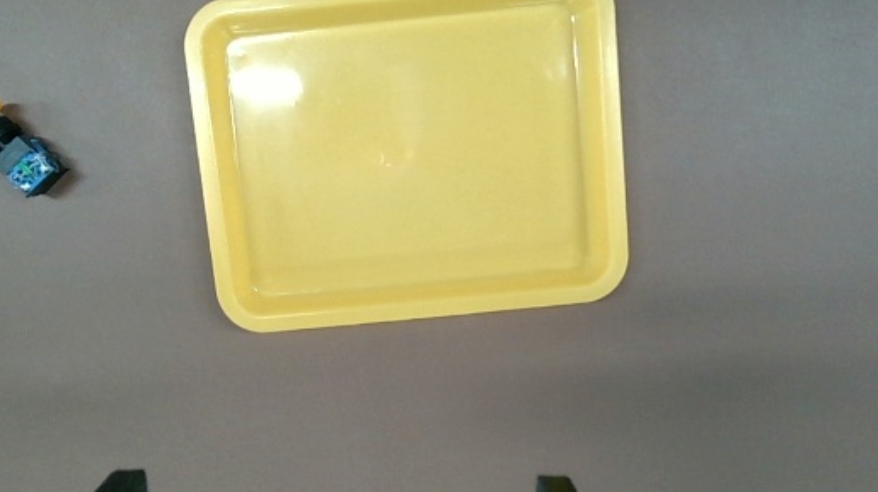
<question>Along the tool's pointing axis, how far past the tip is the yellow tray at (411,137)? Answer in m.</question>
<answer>0.395 metres</answer>
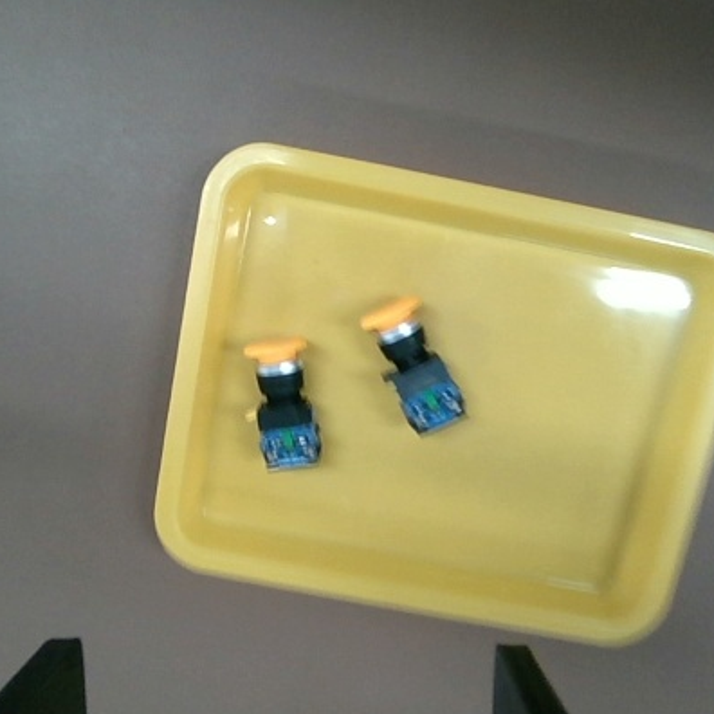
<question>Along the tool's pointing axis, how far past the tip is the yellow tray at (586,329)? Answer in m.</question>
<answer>0.288 metres</answer>
